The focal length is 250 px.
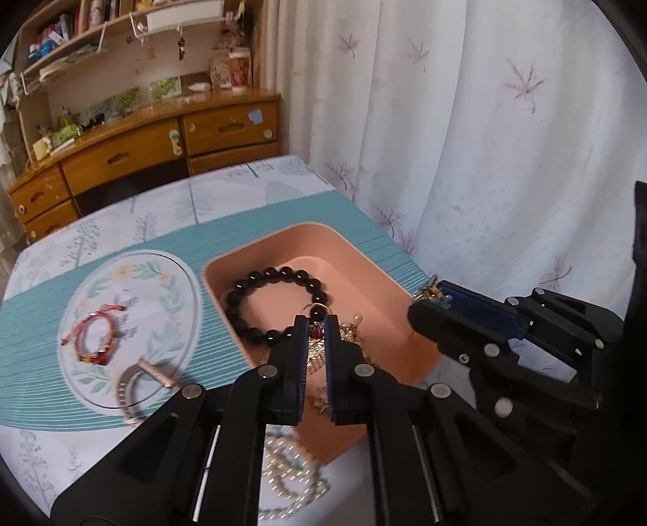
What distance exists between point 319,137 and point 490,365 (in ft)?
2.087

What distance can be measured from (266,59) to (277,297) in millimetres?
1006

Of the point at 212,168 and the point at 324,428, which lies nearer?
the point at 324,428

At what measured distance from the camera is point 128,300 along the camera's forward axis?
0.704ft

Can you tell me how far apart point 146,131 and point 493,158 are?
90.2 cm

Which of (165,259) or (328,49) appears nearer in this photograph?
(165,259)

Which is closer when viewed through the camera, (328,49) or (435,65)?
(435,65)

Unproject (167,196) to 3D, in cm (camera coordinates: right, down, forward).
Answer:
(-25.1, -9.9, 35.8)

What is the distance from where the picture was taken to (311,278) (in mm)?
238

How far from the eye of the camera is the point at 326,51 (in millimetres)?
440

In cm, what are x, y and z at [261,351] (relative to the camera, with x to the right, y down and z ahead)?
(-4.6, 8.0, 19.1)

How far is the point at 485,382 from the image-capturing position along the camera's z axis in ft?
0.227

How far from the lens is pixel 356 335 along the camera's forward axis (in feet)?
0.694

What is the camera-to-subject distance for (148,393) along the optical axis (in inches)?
5.97

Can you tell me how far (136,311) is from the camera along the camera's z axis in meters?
0.206

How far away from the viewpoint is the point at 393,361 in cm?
19.3

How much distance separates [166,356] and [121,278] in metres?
0.130

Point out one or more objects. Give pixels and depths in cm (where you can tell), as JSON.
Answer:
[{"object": "gold chain", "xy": [316, 352]}, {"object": "pink tray", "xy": [355, 278], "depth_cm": 24.2}]
